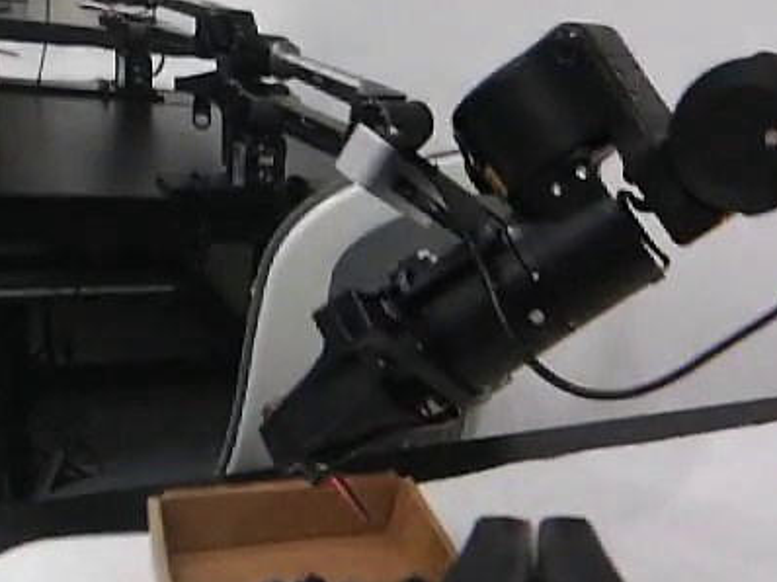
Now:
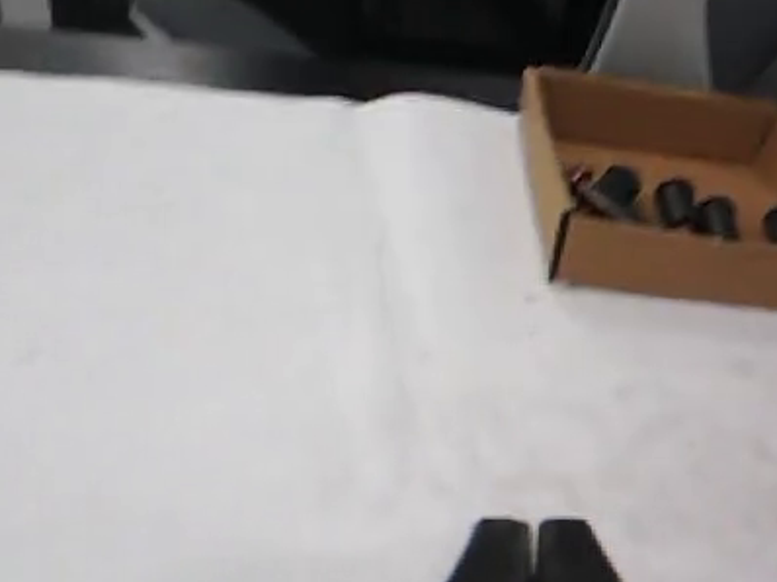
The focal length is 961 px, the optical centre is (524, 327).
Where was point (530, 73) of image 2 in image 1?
[153, 500]
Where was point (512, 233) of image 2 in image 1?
out of view
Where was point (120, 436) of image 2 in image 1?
out of view
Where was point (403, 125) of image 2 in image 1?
out of view
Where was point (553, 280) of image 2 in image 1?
out of view
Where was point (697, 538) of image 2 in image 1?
out of view
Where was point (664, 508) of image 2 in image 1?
out of view
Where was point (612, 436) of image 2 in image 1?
out of view
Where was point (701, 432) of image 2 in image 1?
out of view
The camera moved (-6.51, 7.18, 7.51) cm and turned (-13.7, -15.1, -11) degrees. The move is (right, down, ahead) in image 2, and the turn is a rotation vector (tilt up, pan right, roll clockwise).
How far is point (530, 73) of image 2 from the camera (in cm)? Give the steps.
In image 1: (153, 500)
Lens distortion: small
Without the rotation = (153, 500) rotated by (13.7, 15.1, 11) degrees = (421, 220)
Shift in y = 220 - 73 = 147 px
Pixels from centre = 220 - 327 = -107 px
Depth = (focal length * move down - pixels from centre * move ahead) / shift = (961 * 7.18 - (-107) * 7.51) / 147 = (6899.98 - (-803.57)) / 147 = 7703.55 / 147 = 52.4 cm
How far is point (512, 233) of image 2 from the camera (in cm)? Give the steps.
In image 1: out of view, so can't triangulate
Depth by eye ~ 45.7 cm
